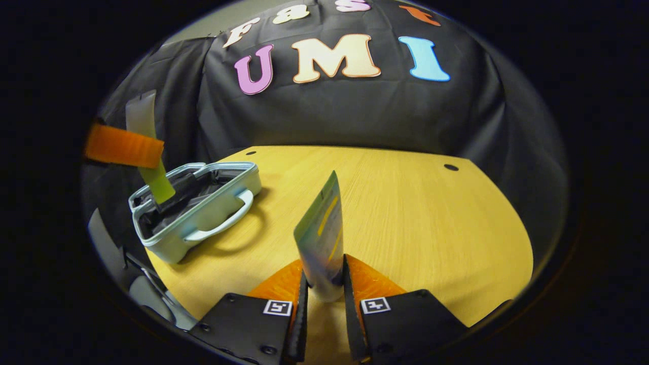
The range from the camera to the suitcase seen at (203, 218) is 22.0 centimetres.
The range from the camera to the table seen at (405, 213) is 28.2 centimetres.
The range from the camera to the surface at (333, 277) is 10.2 centimetres.
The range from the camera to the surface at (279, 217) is 30.5 centimetres.
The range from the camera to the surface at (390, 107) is 53.0 centimetres.
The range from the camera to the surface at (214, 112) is 77.4 centimetres.
